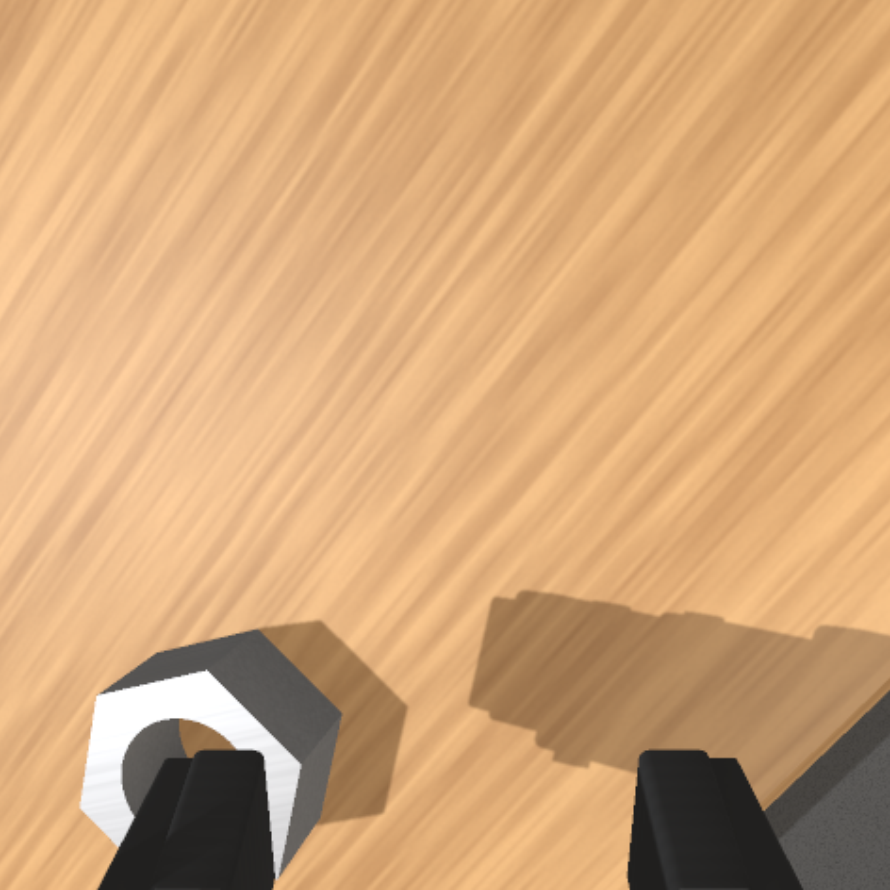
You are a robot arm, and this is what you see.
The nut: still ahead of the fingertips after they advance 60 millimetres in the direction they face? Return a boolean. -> false
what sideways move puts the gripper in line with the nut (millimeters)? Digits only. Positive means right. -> -31
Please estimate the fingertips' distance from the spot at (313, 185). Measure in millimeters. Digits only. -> 86
